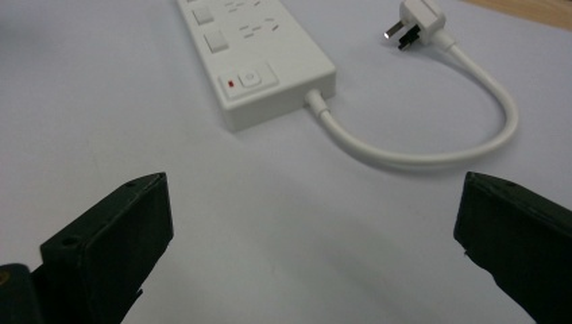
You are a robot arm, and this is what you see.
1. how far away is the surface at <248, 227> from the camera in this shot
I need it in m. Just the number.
0.175
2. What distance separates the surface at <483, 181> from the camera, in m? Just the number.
0.081
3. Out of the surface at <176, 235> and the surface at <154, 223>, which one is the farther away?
surface at <176, 235>
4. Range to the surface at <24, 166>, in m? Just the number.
0.212
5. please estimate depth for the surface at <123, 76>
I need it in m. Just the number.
0.261
